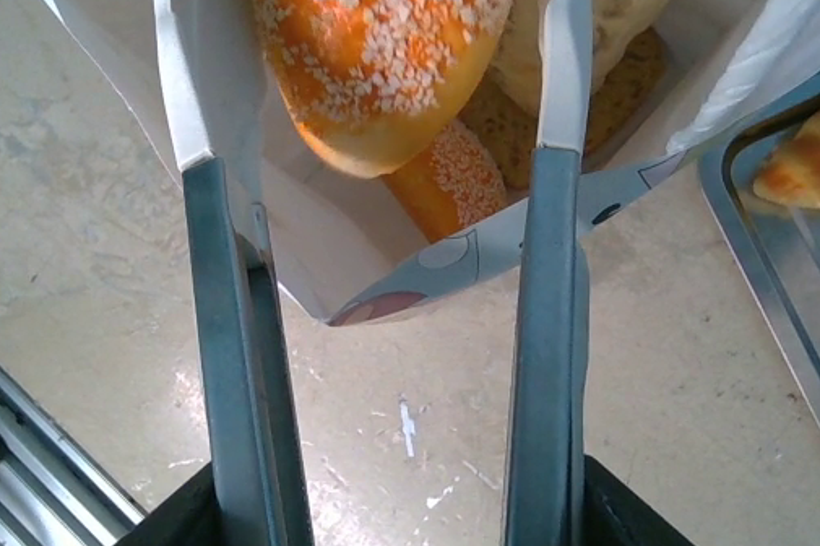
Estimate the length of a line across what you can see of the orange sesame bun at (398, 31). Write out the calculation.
Actual size ≈ 4.8 cm
Edge pixels: (257, 31), (502, 31)
Size in the image = 502 − 257 = 245 px
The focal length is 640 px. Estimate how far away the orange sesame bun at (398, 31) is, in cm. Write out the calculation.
Depth = focal length × actual size ÷ size in the image = 640 × 4.8 ÷ 245 = 12.5 cm
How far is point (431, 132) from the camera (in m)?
0.13
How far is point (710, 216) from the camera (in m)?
0.36
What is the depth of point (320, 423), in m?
0.39
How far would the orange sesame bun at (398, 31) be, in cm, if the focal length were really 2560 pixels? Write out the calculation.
Depth = focal length × actual size ÷ size in the image = 2560 × 4.8 ÷ 245 = 50.2 cm
